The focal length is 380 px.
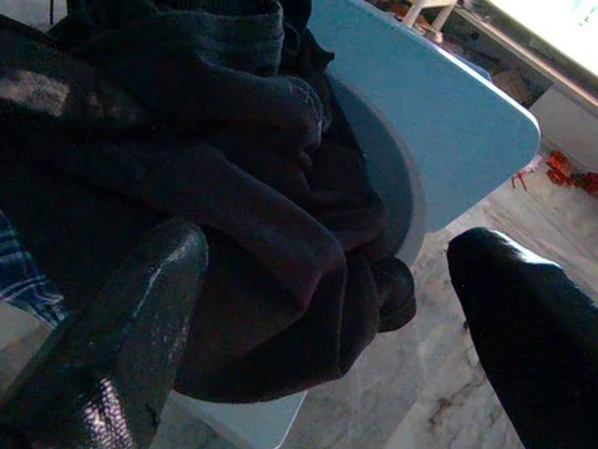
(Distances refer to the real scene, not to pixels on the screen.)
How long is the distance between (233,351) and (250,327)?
1.3 cm

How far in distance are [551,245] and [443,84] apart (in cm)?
127.6

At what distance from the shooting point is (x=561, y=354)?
0.201ft

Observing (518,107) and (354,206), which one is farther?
(518,107)

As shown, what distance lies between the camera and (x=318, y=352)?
0.161 meters

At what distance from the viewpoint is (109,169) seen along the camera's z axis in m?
0.146

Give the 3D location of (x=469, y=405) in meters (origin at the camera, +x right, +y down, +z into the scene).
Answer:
(0.400, 0.430, 0.879)

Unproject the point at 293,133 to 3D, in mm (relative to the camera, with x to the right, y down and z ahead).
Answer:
(-3, -46, 190)

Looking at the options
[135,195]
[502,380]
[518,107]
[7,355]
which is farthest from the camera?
[7,355]

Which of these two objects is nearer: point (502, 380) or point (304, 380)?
point (502, 380)

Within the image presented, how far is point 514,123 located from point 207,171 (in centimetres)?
35.5

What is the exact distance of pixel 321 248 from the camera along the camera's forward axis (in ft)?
0.533

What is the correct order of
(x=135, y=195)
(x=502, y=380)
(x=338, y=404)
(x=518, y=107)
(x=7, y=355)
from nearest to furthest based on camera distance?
(x=502, y=380)
(x=135, y=195)
(x=518, y=107)
(x=7, y=355)
(x=338, y=404)

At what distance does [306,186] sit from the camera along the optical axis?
20.1 cm

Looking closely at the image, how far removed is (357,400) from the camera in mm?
795

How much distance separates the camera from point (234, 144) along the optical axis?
0.179 metres

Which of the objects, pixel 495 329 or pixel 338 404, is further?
pixel 338 404

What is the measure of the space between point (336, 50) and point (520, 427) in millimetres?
407

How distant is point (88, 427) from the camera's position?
0.170 feet

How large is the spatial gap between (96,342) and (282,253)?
9.8cm

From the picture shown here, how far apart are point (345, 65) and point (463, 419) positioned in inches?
32.78

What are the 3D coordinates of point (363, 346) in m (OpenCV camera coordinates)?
(0.031, 0.060, 0.182)

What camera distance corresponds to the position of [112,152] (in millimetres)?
150
